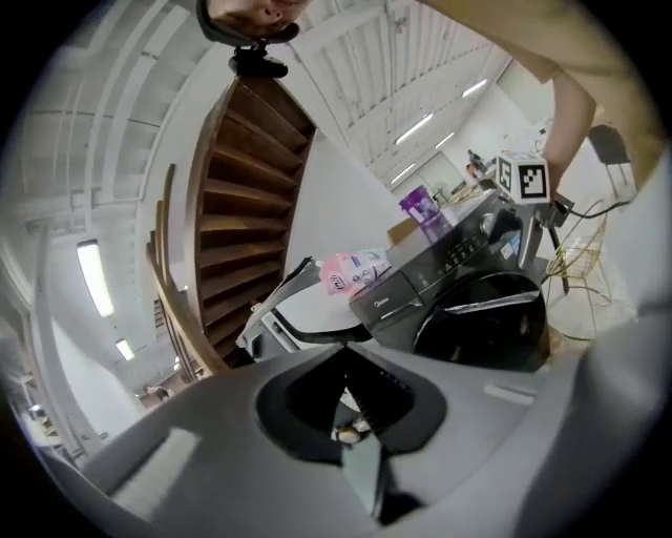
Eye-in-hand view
whether the point at 194,280 is farther from the viewer than the point at 361,170
(Y/N) N
Please tell me the depth of the open wooden staircase @ 247,200 as seen from the camera. 1.19 m
Is the point at 335,145 nearer the camera than the point at 298,316 is? (Y/N) N
Depth ordering question: the point at 432,163 in front of the point at 211,332 relative to the camera? (Y/N) N
Quick one: depth of the point at 427,295? 0.41 m
How far are the point at 298,316 and the open wooden staircase @ 247,200 from each other? 1.12 m
